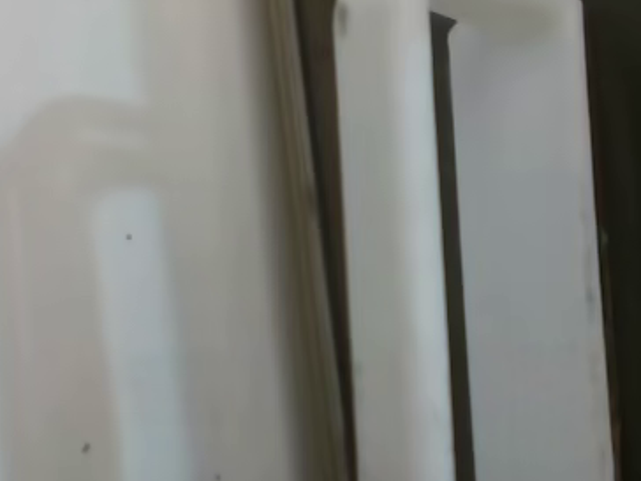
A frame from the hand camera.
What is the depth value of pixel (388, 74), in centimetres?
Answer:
11.2 cm.
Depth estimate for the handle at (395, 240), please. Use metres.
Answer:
0.108 m.
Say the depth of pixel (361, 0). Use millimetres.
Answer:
116 mm.
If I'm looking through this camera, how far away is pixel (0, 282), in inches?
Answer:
5.6 in.
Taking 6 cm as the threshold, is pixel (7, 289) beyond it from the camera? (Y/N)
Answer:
Y.
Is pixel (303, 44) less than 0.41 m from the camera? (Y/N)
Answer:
Y.
